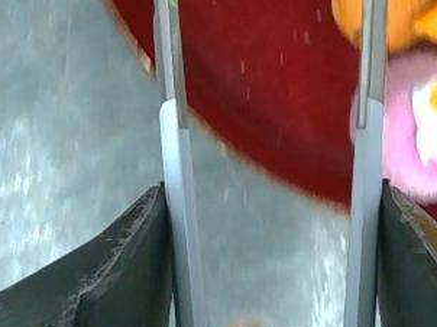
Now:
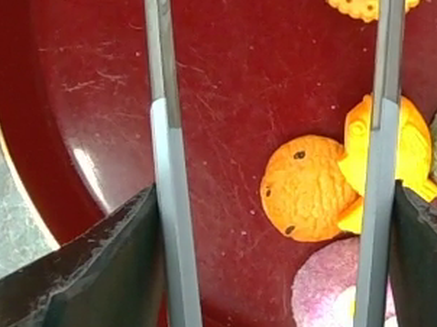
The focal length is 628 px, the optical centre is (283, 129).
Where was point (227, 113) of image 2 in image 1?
out of view
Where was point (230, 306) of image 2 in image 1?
[283, 120]
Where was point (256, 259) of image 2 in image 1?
[317, 68]
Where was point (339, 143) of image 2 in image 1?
out of view
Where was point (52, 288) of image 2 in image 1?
on the gripper
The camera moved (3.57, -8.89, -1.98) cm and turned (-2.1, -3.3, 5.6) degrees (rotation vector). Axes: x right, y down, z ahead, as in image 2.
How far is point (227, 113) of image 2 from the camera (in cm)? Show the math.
In image 1: out of view, so can't triangulate
Estimated depth ≈ 25.4 cm
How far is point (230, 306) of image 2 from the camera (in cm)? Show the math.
In image 1: (283, 120)
Lens distortion: small
Without the rotation = (283, 120) rotated by (2.1, 3.3, -5.6) degrees = (317, 95)
Parallax in y = 95 − 306 = -211 px
Pixels from centre = 95 − 129 = -34 px
Depth = (focal length × move down − pixels from centre × move ahead) ÷ parallax = (628 × (-8.89) − (-34) × (-1.98)) ÷ (-211) = (-5582.92 − 67.32) ÷ (-211) = -5650.24 ÷ (-211) = 26.8 cm
